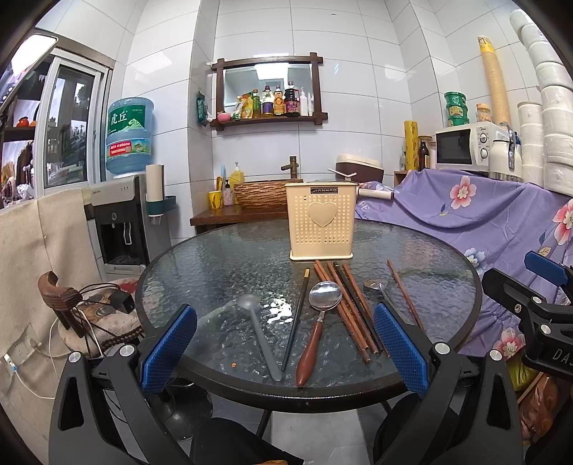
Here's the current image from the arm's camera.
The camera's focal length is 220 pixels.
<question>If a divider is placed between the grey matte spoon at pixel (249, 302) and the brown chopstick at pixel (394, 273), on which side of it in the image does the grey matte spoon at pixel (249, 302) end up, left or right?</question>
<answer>Left</answer>
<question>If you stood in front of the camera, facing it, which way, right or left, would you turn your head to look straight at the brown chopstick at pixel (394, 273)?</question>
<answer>Left</answer>
